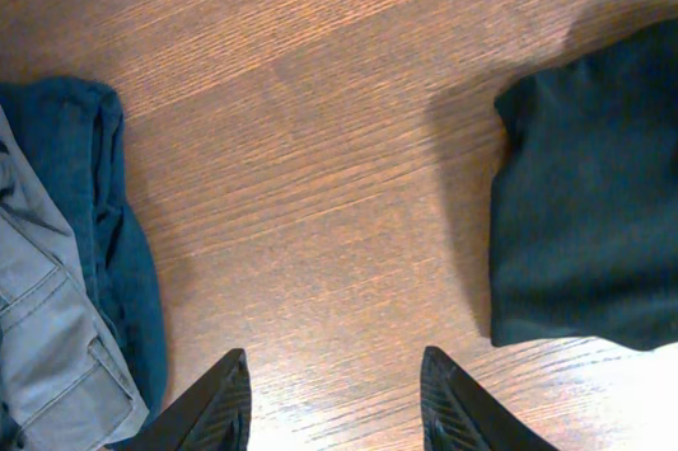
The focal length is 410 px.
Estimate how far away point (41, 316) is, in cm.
23.0
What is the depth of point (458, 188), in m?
0.266
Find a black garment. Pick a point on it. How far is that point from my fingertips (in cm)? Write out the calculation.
Where the fingertips would meet: pixel (334, 369), depth ~ 9.5 cm
Black garment: pixel (618, 224), depth ~ 24.9 cm
Forward = object depth - fingertip depth = 24.9 - 9.5 = 15.4 cm
Right of the fingertips ~ 17.1 cm
Down from the fingertips ~ -3.3 cm
Straight-line distance = sqrt(forward**2 + right**2 + down**2) = sqrt(15.4**2 + 17.1**2 + (-3.3)**2) = 23.2 cm
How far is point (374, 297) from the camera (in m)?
0.285
